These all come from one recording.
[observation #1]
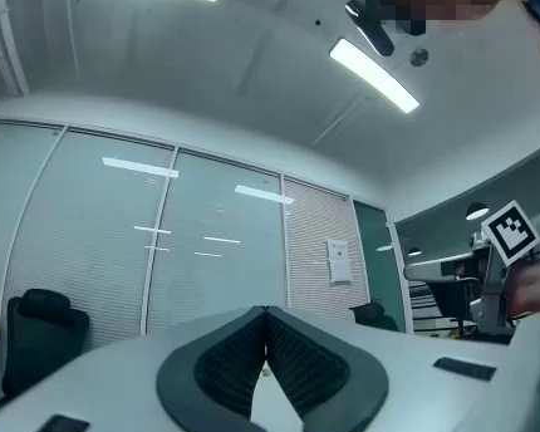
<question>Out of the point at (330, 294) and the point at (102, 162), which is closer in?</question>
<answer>The point at (102, 162)</answer>
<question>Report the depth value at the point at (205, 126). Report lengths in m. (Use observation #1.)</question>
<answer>~1.79 m</answer>
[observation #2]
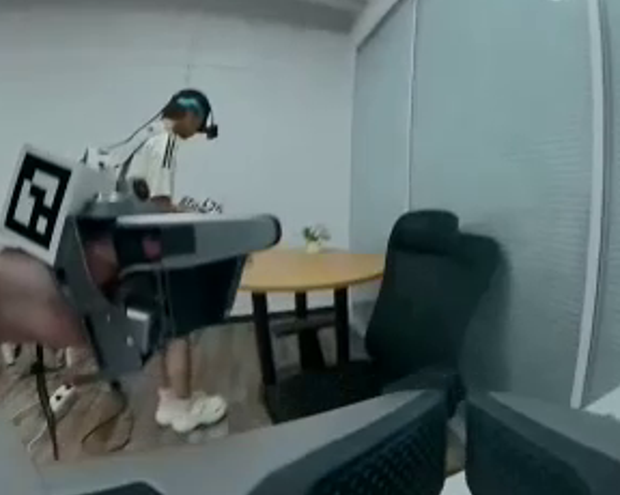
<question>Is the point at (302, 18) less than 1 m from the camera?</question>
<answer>No</answer>
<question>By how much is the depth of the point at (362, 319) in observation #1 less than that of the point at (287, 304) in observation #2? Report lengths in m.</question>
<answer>1.74 m</answer>
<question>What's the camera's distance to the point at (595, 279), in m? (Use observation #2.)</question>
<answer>~0.59 m</answer>
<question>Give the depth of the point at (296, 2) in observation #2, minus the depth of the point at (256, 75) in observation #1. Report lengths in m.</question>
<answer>0.49 m</answer>
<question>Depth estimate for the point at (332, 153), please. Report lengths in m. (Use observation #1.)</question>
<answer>~2.66 m</answer>
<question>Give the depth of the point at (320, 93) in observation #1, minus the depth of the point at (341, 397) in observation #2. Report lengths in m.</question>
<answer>1.30 m</answer>
